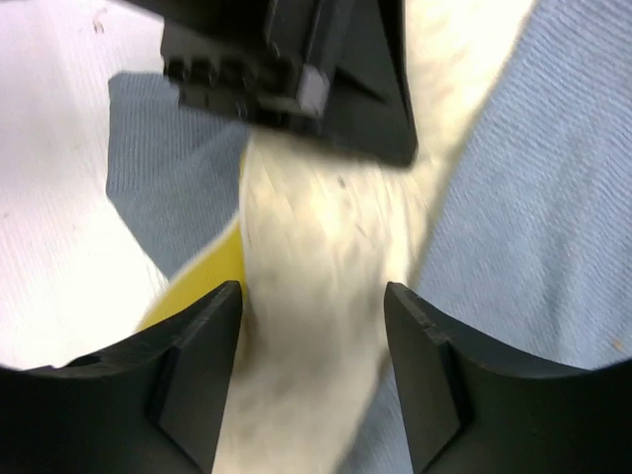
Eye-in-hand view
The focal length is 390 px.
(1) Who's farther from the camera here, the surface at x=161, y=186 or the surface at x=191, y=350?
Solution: surface at x=161, y=186
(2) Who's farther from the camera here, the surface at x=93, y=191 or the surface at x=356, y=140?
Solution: surface at x=93, y=191
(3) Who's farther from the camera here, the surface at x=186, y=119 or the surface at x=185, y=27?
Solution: surface at x=186, y=119
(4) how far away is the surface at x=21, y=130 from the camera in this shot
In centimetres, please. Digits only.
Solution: 25.3
